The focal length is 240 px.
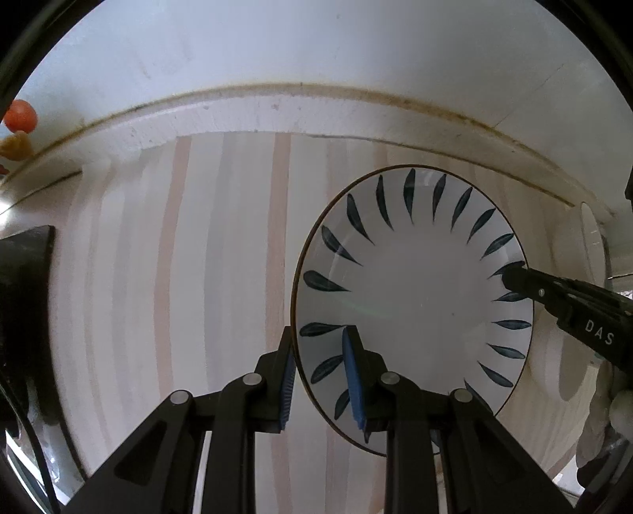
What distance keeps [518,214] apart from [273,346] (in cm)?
32.3

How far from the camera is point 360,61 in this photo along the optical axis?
0.490 ft

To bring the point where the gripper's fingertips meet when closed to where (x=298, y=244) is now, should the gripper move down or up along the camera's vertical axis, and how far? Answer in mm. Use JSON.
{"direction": "up", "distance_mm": 52}

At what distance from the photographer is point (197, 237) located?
0.175 meters

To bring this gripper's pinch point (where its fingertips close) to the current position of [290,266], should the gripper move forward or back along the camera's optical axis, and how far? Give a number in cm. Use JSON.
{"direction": "forward", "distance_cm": 5.1}

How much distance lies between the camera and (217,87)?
0.164m

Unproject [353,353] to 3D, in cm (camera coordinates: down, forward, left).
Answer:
(3.5, 9.5, -1.4)

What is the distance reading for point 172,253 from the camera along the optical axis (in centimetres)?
17.0

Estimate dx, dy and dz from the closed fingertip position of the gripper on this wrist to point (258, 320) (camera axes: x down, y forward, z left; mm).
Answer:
(5, 41, 45)

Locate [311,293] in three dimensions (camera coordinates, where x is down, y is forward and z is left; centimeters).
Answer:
(1.4, 12.6, 0.4)

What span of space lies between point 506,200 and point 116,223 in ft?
1.416

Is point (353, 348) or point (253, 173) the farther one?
point (253, 173)

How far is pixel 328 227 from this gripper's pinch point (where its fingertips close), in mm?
57

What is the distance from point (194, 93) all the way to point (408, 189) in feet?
0.696

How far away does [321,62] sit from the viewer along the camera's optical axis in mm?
152

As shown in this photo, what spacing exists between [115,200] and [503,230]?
0.348 metres

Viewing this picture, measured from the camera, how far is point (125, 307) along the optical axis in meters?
0.156

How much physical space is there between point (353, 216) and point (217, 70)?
183 mm

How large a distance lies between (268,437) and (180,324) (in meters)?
0.113

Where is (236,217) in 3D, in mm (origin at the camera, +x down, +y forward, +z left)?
(-39, 182, 66)

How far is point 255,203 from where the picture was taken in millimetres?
185

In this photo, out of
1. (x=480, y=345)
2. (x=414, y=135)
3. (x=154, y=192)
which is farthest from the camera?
(x=414, y=135)

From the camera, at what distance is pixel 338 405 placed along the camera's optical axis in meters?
0.120

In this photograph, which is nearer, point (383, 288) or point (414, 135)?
point (383, 288)

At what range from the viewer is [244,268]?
0.578 ft

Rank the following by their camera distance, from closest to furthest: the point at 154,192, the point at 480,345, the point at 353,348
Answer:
the point at 353,348 < the point at 480,345 < the point at 154,192
